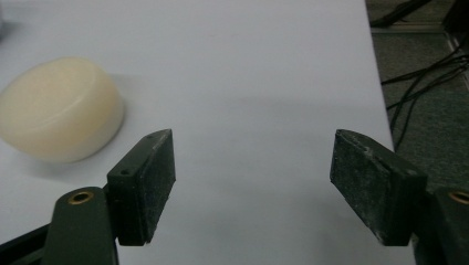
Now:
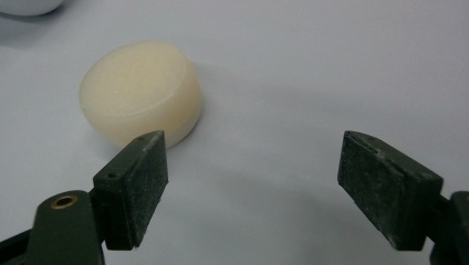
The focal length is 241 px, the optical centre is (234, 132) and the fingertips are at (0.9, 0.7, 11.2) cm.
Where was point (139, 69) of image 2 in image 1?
[50, 82]
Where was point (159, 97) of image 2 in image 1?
[67, 105]
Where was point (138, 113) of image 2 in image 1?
[46, 122]
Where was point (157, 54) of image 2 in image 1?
[69, 68]
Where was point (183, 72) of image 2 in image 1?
[92, 80]
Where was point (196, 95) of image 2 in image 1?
[112, 102]
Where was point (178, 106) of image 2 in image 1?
[88, 112]
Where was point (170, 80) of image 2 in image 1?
[79, 89]
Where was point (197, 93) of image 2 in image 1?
[115, 100]
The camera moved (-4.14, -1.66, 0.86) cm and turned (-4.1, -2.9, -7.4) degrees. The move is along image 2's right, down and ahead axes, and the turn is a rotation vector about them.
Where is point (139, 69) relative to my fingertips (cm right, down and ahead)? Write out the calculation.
In image 1: (50, 82)
Lens distortion: small
Without the rotation = (50, 82) rotated by (4.1, 2.9, 7.4) degrees = (74, 44)
Disparity in x = 74 - 139 = -65 px
Pixels from centre = 74 - 234 = -160 px
Depth = (focal length * move right - pixels from centre * move ahead) / disparity = (241 * (-4.14) - (-160) * 0.86) / (-65) = (-997.74 - (-137.6)) / (-65) = -860.14 / (-65) = 13.2 cm
Right of the camera = (x - centre x) * depth / focal length = (139 - 234) * 13.2 / 241 = -5.2 cm
Down from the camera = (y - centre y) * depth / focal length = (69 - 132) * 13.2 / 241 = -3.5 cm
From the fingertips = (right, down, depth) - fingertips = (-5.2, -3.5, 13.2) - (0.9, 0.7, 11.2) = (-6.1, -4.2, 2.0) cm
Would the fingertips close on that exact spot? no
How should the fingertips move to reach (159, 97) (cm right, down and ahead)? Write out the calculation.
In image 1: (67, 105)
Lens distortion: small
Without the rotation = (67, 105) rotated by (4.1, 2.9, 7.4) degrees = (88, 68)
Disparity in x = 88 - 159 = -71 px
Pixels from centre = 88 - 234 = -146 px
Depth = (focal length * move right - pixels from centre * move ahead) / disparity = (241 * (-4.14) - (-146) * 0.86) / (-71) = (-997.74 - (-125.56)) / (-71) = -872.18 / (-71) = 12.3 cm
Right of the camera = (x - centre x) * depth / focal length = (159 - 234) * 12.3 / 241 = -3.8 cm
Down from the camera = (y - centre y) * depth / focal length = (97 - 132) * 12.3 / 241 = -1.8 cm
From the fingertips = (right, down, depth) - fingertips = (-3.8, -1.8, 12.3) - (0.9, 0.7, 11.2) = (-4.7, -2.5, 1.1) cm
Would the fingertips close on that exact spot? no
